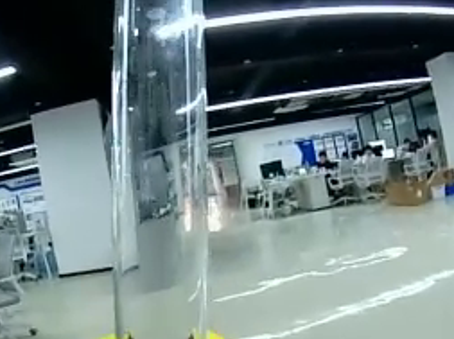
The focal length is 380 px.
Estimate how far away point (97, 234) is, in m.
5.040
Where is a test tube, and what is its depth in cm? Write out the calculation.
Location: (157, 51)
Edges: (115, 244), (205, 244)
Size in pixels = 205 - 115 = 90 px
Actual size ~ 2.1 cm
Depth = focal length * actual size / size in pixels = 380 * 2.1 / 90 = 8.9 cm
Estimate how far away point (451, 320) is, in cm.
172.1
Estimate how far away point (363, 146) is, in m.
5.525
